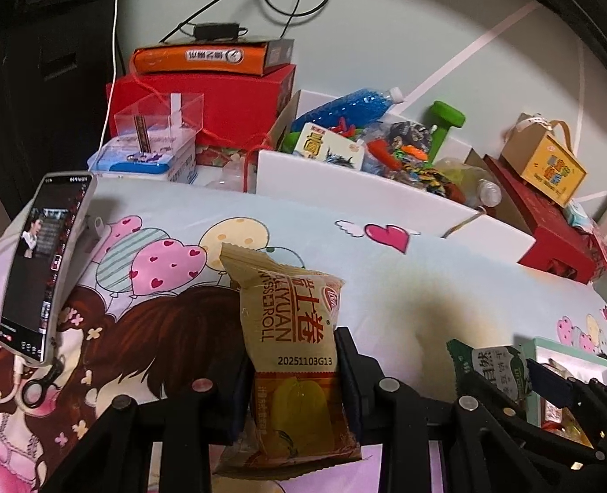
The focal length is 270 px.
- Is the gap between the camera and point <460, 175> smaller than 900 mm?
[A] Yes
[B] No
- [A] Yes
- Guess how far point <212, 150> is from the lens.
[A] 1803 mm
[B] 859 mm
[C] 409 mm
- [C] 409 mm
- Compare the depth of point <332, 398> and point <187, 91>; which is closer to the camera?
[A] point <332, 398>
[B] point <187, 91>
- [A] point <332, 398>
- Estimate, in the real 3D scene, the distance from point <460, 175> to point <212, 150>.
[A] 851 mm
[B] 437 mm
- [B] 437 mm
- Checking: how far is point <118, 89> from my camera right now?
[A] 309 mm
[B] 166 mm
- [A] 309 mm
